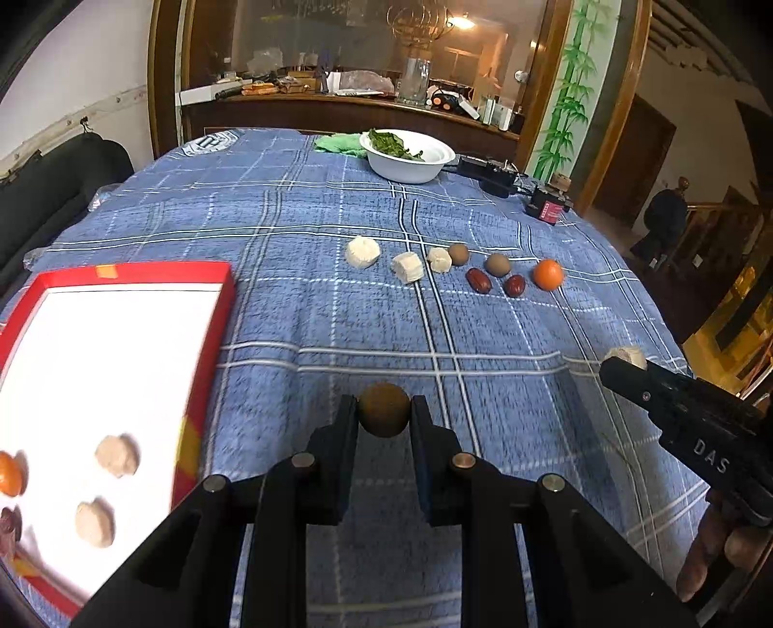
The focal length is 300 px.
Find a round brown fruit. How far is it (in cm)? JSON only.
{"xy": [383, 409], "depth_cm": 11.2}
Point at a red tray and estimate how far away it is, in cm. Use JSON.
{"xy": [203, 348], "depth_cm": 13.9}
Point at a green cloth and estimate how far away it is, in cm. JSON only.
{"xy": [338, 144], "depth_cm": 44.7}
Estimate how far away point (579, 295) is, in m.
0.268
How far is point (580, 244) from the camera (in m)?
0.347
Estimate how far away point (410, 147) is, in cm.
41.2
